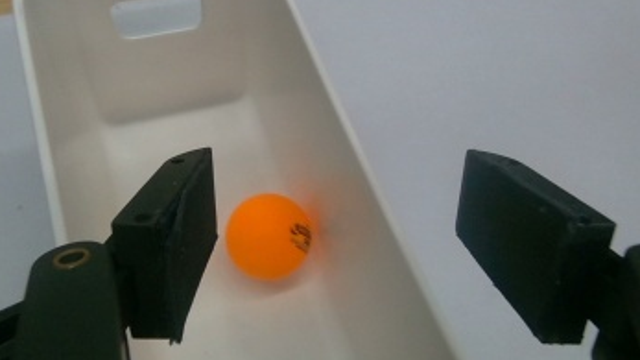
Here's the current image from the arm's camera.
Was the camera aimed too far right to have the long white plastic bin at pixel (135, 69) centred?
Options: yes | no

yes

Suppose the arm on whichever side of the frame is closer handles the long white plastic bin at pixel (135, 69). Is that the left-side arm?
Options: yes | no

yes

